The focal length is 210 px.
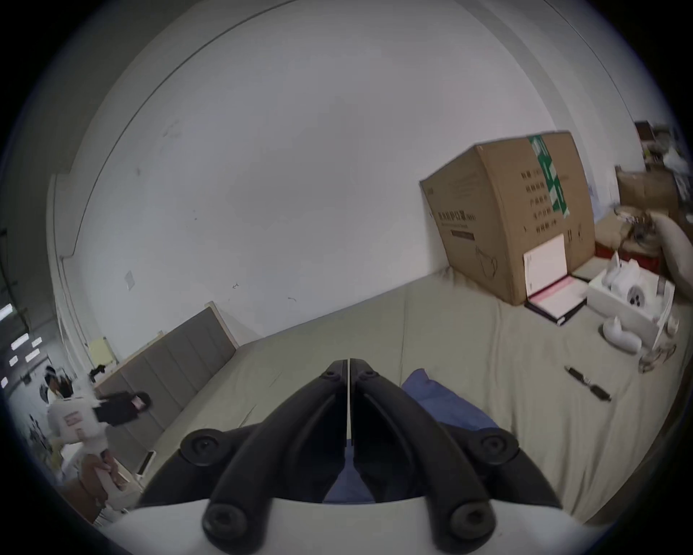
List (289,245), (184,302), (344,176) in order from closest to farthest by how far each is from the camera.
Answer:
(344,176) < (289,245) < (184,302)

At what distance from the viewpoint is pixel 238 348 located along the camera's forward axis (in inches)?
50.30

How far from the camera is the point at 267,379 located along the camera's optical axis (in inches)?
28.68

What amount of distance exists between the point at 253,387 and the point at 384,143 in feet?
4.347

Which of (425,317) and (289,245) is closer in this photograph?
(425,317)

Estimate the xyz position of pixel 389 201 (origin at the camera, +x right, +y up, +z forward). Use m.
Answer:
(0.231, 0.403, 1.020)

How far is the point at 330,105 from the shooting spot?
89.3 centimetres

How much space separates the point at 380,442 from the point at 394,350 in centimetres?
57.6

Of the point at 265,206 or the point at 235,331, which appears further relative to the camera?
the point at 235,331

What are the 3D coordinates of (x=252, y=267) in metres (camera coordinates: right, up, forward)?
(-0.576, 0.061, 1.175)

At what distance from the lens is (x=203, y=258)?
119.1 centimetres

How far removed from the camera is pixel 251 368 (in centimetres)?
89.4

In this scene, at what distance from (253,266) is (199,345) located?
60.6 cm

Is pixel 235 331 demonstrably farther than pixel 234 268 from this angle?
Yes

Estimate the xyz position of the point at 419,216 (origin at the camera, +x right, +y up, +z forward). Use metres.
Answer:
(0.395, 0.329, 1.026)

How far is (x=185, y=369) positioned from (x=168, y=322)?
0.942 meters

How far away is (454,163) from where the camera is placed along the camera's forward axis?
55.6cm

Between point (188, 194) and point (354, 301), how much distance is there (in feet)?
4.468

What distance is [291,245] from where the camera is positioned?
3.677 ft

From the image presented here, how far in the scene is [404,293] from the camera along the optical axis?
997 mm

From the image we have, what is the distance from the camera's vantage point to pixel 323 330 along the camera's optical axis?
0.989 m

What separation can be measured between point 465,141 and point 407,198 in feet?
1.728

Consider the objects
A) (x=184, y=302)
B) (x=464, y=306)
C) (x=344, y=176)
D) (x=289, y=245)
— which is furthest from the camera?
(x=184, y=302)
